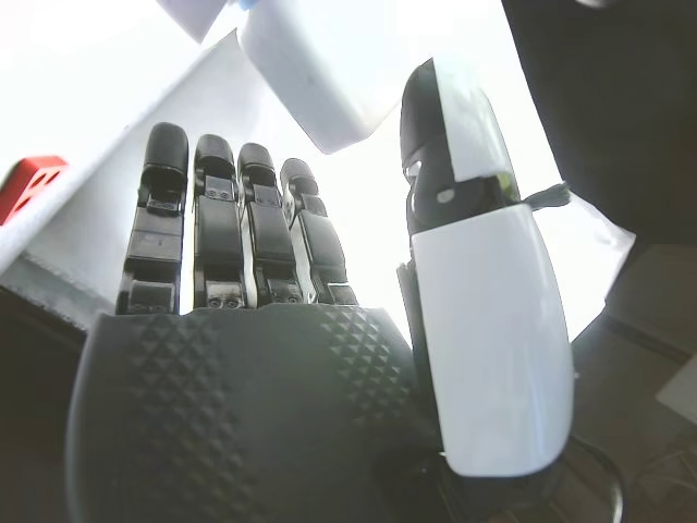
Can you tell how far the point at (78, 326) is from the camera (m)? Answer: 0.376 m.
